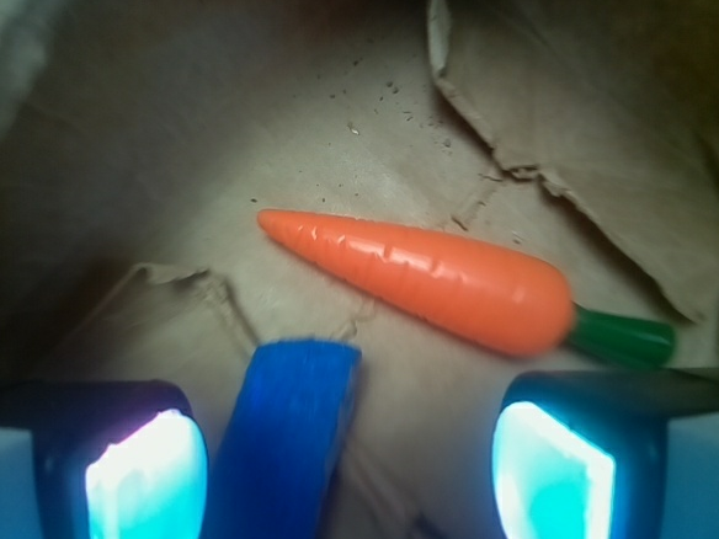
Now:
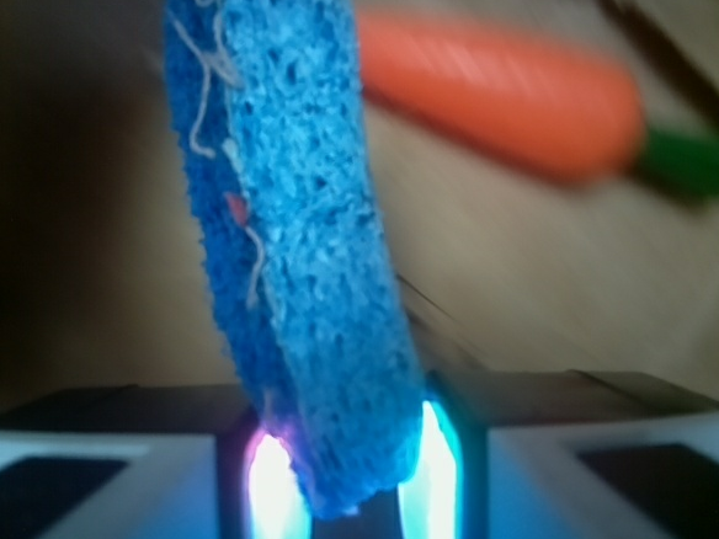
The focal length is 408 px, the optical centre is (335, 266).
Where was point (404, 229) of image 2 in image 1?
hidden
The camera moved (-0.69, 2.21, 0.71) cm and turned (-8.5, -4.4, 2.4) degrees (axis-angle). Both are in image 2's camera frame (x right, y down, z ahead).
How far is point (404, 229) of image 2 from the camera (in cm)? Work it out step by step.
Same point in image 1: hidden, so can't triangulate
Depth ≈ 12.2 cm
